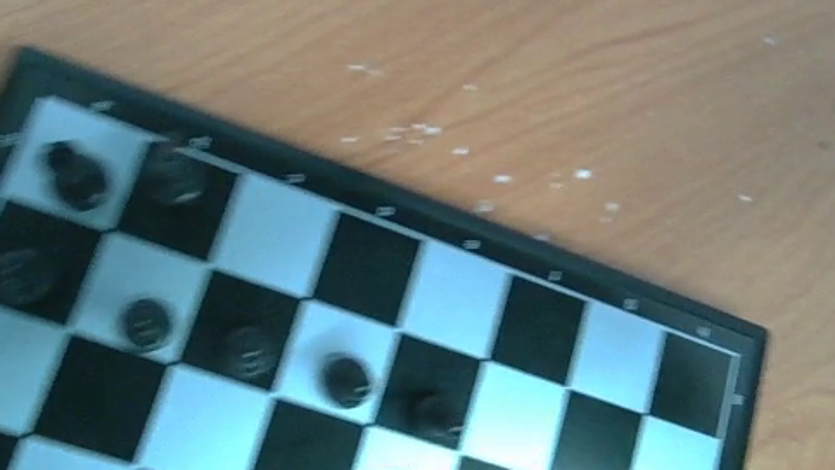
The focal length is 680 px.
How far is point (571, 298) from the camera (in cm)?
23.7
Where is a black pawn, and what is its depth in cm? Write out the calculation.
Location: (76, 173)
Endpoints: (67, 144), (89, 208)
Size in pixels = √((89 - 67)² + (208 - 144)²) = 68 px
Real size ≈ 2.1 cm
Depth = focal length × real size / size in pixels = 680 × 2.1 / 68 = 21.0 cm
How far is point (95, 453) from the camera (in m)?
0.194
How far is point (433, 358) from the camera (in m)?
0.222
